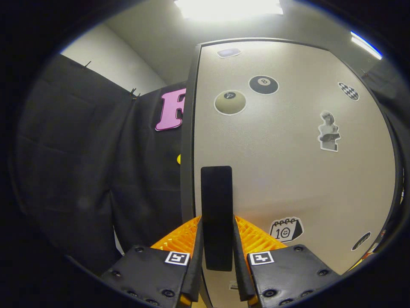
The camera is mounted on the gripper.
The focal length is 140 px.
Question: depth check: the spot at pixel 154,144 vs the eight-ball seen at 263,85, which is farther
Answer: spot at pixel 154,144

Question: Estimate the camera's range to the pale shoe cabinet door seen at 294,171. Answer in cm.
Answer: 13.6

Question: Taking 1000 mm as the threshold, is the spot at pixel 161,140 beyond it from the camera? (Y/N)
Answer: N

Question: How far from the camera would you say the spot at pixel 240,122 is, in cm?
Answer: 17.1

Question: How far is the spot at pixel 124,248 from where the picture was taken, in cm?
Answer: 59.4

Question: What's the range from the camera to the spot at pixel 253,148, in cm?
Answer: 15.7

